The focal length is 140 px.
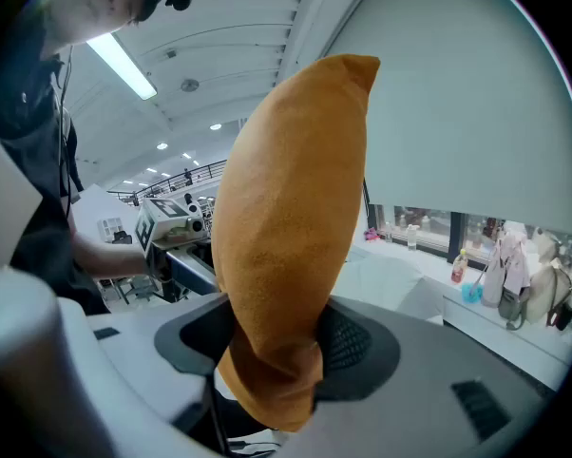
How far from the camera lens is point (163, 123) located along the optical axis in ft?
4.878

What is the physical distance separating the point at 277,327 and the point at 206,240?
0.638 feet

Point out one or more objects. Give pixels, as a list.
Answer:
- cushion (289, 214)

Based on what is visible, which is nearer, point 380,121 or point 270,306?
point 270,306

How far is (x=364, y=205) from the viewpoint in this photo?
155.7 centimetres

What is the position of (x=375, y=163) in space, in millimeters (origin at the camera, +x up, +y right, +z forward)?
(634, 891, 1220)

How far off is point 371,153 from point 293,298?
1.634 m

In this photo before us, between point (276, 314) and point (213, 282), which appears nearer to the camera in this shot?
point (276, 314)

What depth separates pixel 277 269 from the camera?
0.062 m

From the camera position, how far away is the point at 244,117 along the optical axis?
7.088ft

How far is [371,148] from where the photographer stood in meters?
1.184

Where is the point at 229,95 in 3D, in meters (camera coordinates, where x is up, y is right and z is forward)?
(2.206, -0.906, 1.728)

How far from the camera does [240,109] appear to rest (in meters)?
2.060

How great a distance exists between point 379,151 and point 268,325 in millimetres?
1563

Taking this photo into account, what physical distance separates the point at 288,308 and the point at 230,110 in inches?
120.59

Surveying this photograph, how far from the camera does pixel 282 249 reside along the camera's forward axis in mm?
61

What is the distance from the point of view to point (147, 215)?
16.0 centimetres

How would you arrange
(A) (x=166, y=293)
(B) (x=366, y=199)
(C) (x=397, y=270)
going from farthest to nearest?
(B) (x=366, y=199) → (C) (x=397, y=270) → (A) (x=166, y=293)
